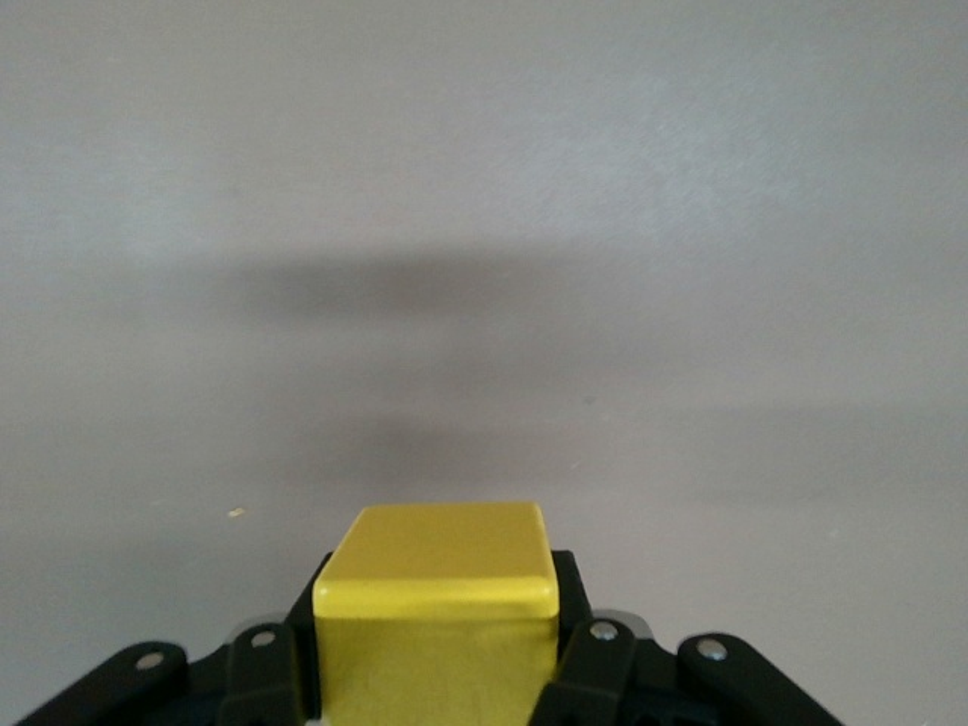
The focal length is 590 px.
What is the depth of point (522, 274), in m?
0.279
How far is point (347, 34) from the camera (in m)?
0.259
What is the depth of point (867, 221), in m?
0.259
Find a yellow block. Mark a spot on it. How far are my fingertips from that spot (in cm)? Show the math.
Where the fingertips would meet: at (449, 578), depth ≈ 16.4 cm
Yellow block: at (434, 596), depth ≈ 11.9 cm
Forward = object depth - fingertip depth = 11.9 - 16.4 = -4.5 cm
Right of the fingertips ≈ 0.0 cm
Down from the fingertips ≈ -1.3 cm
Distance = √(forward² + right² + down²) = √((-4.5)² + 0.0² + (-1.3)²) = 4.7 cm
